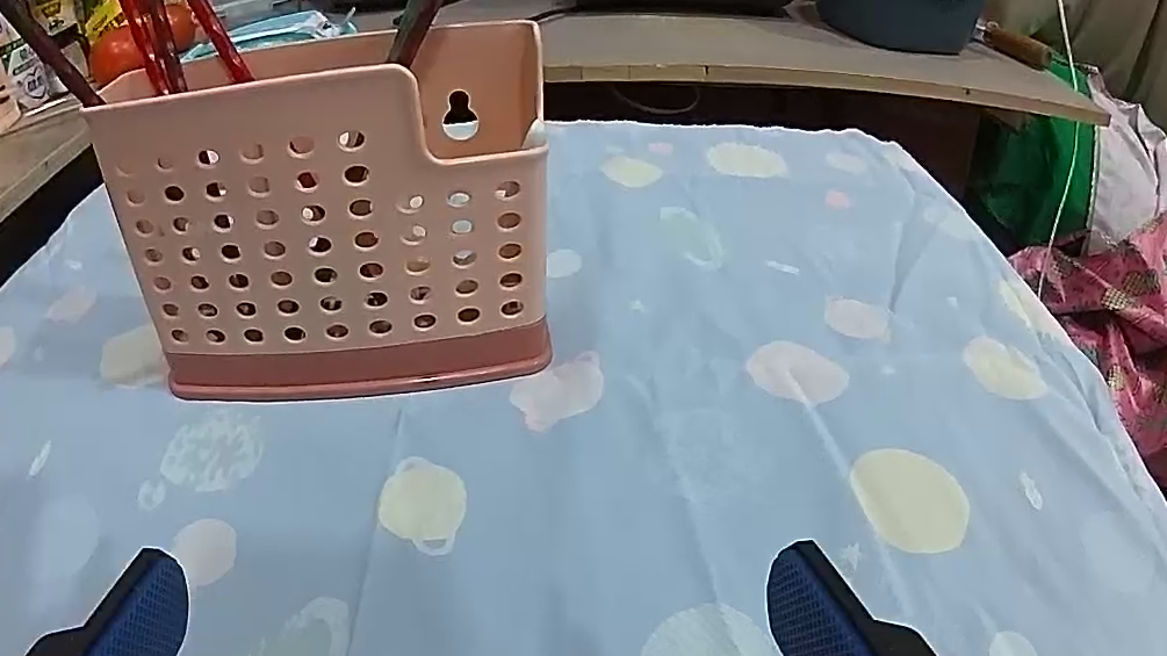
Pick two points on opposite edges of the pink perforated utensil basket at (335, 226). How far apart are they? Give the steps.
Actual size ≈ 16.0 cm
Edges: (308, 41), (347, 395)
Size in the image = √((347 − 308)² + (395 − 41)²) = 356 px
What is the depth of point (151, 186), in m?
0.264
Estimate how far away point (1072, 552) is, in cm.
21.0
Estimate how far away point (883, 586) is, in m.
0.218
